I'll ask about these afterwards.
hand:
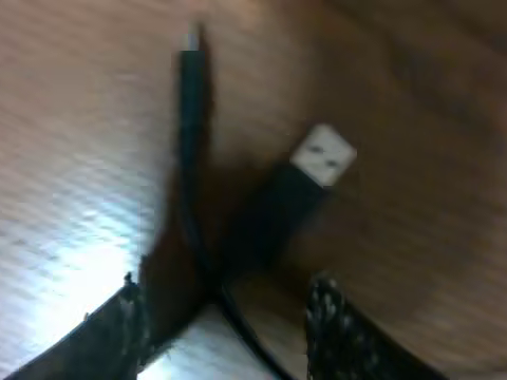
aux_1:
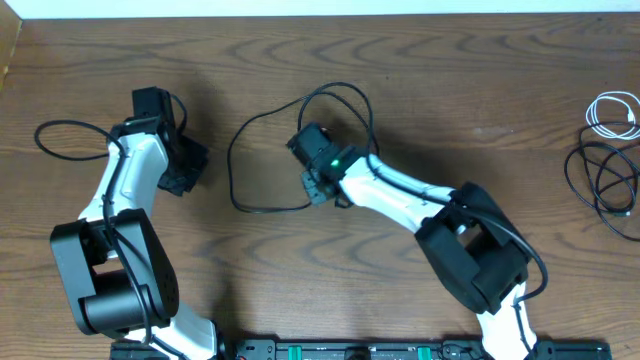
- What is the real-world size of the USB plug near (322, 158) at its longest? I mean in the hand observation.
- 0.051 m.
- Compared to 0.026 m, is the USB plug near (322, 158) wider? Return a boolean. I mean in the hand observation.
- False
